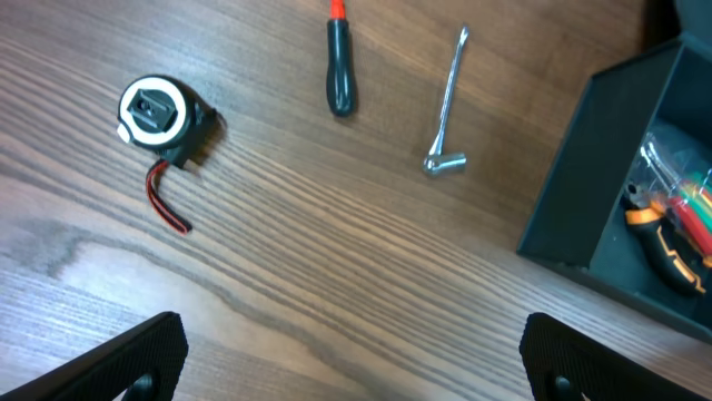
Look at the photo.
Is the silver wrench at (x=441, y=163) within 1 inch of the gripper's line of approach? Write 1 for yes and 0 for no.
0
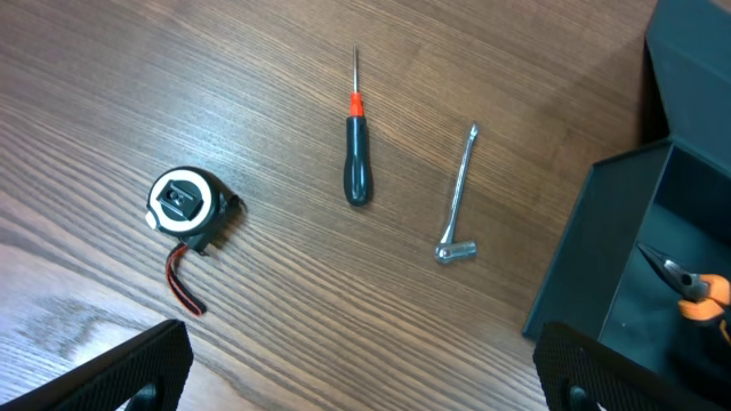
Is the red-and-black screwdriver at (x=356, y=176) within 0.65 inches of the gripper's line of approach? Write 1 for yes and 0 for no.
0
